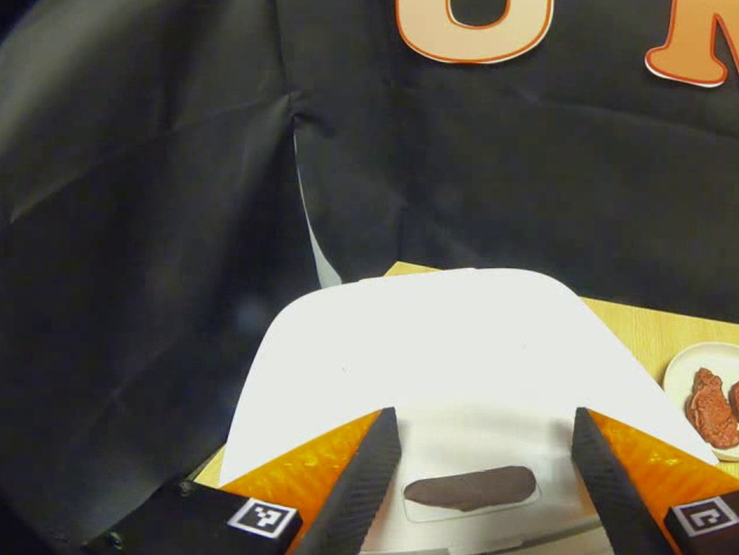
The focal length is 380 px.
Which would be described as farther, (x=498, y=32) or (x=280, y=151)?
(x=280, y=151)

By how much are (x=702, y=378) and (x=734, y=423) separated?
0.085m

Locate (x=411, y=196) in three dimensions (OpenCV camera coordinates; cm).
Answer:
(7.2, -17.0, 67.6)

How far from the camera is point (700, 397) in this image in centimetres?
28.2

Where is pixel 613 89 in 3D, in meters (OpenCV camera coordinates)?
(0.302, -0.292, 0.359)

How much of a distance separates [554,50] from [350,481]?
0.563m

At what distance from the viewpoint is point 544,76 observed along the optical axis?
0.409 meters

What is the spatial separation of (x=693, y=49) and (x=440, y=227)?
545 mm

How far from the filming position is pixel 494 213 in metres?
0.586

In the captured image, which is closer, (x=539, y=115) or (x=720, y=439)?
(x=720, y=439)

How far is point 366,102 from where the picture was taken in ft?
2.021

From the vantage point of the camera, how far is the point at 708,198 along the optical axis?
0.345 metres

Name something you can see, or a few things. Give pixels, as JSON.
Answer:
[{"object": "rice cooker", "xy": [447, 361]}]

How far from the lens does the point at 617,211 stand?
45.0 centimetres

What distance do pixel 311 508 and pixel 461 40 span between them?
61.0 cm

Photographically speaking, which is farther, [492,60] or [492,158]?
[492,158]

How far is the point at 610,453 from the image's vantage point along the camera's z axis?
0.095 m

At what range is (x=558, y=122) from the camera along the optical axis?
43.6 cm
